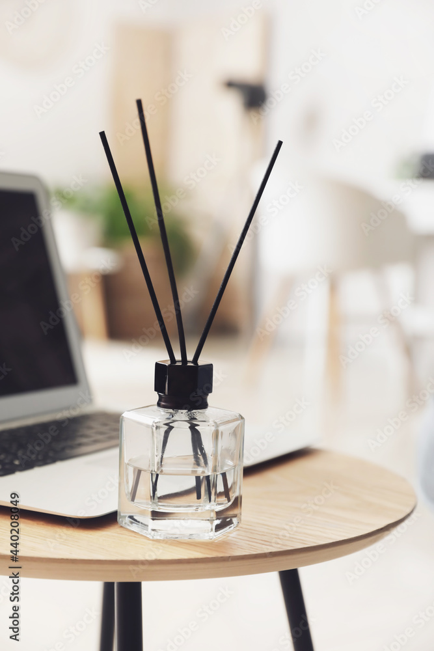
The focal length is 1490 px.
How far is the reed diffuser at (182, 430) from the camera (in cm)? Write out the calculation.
Endpoints: (138, 100), (215, 537)
Real size ≈ 27.4 cm
Apparent size = √((215 − 138)² + (537 − 100)²) = 444 px
Distance = focal length × real size / apparent size = 1490 × 27.4 / 444 = 92.0 cm
